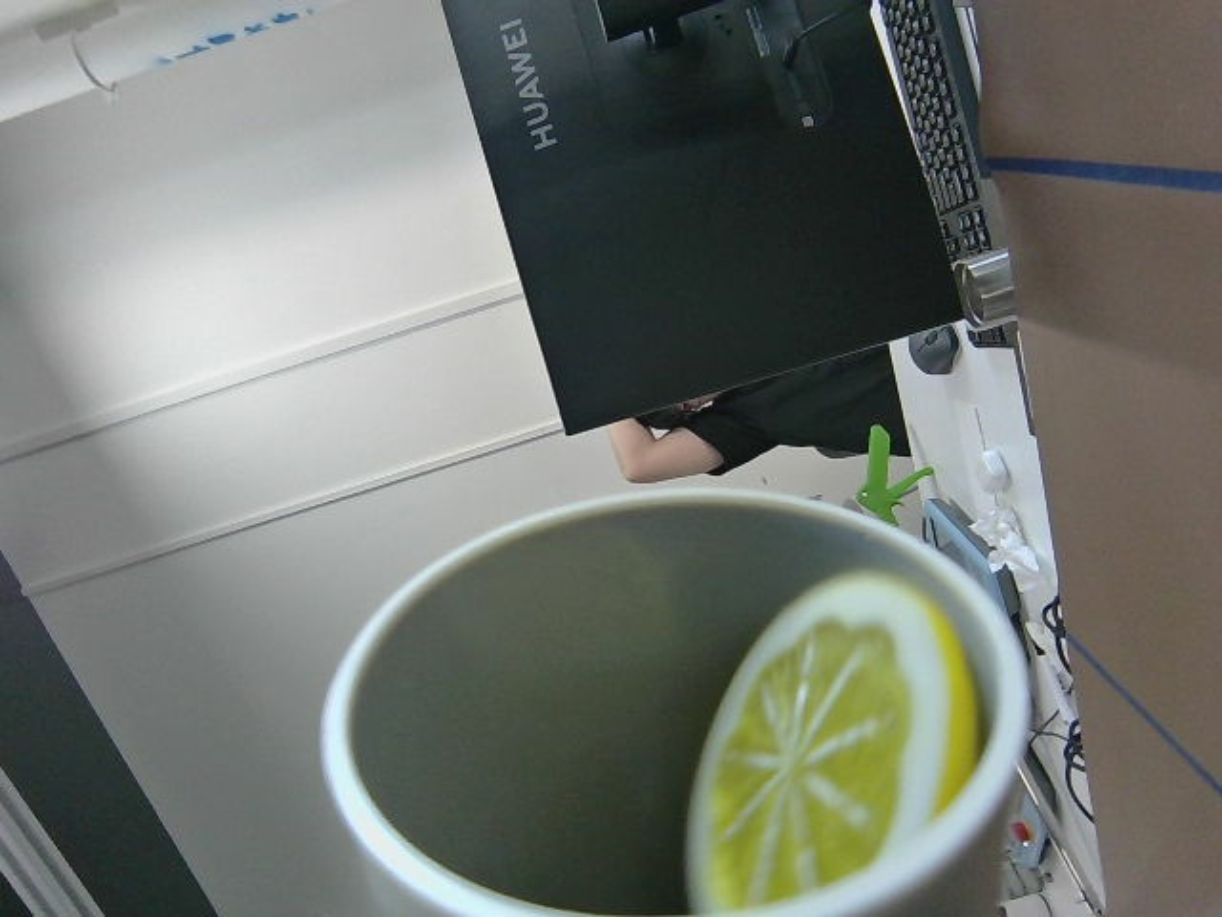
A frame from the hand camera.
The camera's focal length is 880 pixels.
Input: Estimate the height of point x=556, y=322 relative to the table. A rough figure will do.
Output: about 0.33 m
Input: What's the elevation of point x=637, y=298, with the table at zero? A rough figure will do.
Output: about 0.27 m
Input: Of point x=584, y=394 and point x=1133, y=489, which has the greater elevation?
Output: point x=584, y=394
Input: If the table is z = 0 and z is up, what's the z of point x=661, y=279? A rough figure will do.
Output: about 0.24 m
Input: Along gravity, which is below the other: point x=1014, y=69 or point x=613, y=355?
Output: point x=1014, y=69
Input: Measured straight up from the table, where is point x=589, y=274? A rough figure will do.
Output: about 0.29 m
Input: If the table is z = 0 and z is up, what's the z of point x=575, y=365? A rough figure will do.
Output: about 0.33 m
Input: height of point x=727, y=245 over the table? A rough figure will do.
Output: about 0.19 m
